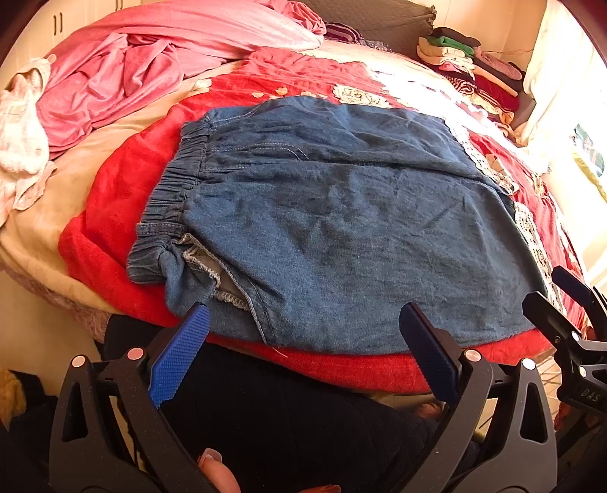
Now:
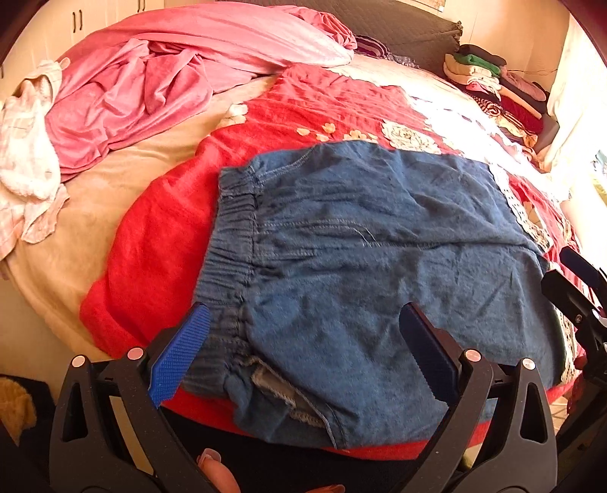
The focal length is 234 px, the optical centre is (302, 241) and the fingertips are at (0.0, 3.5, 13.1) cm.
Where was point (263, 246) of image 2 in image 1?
[208, 163]
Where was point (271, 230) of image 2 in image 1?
[217, 153]
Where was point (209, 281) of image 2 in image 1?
[162, 189]
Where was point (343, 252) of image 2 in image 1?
[276, 165]
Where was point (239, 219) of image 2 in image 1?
[192, 150]
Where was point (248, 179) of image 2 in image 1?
[203, 126]
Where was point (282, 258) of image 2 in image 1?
[223, 171]
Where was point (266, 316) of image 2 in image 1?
[203, 207]
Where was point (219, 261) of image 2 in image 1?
[172, 176]
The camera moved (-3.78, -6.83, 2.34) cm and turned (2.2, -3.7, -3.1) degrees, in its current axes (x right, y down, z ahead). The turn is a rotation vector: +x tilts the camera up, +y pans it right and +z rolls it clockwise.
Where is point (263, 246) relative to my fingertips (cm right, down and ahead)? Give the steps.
In image 1: (208, 163)
Lens distortion: too large to triangulate
Depth by eye ≈ 16.9 cm
Right of the camera = (x − centre x) × depth / focal length = (263 − 302) × 16.9 / 234 = -2.8 cm
Down from the camera = (y − centre y) × depth / focal length = (246 − 241) × 16.9 / 234 = 0.4 cm
Offset = (right, down, depth) − fingertips = (-2.8, 0.4, 16.9) − (0.0, 3.5, 13.1) = (-2.8, -3.1, 3.8) cm
Is that point where the fingertips would close? no
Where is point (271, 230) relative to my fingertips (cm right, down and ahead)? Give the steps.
In image 1: (217, 153)
Lens distortion: too large to triangulate
Depth by eye ≈ 18.0 cm
Right of the camera = (x − centre x) × depth / focal length = (271 − 302) × 18.0 / 234 = -2.4 cm
Down from the camera = (y − centre y) × depth / focal length = (230 − 241) × 18.0 / 234 = -0.8 cm
Offset = (right, down, depth) − fingertips = (-2.4, -0.8, 18.0) − (0.0, 3.5, 13.1) = (-2.4, -4.3, 4.9) cm
Is that point where the fingertips would close? no
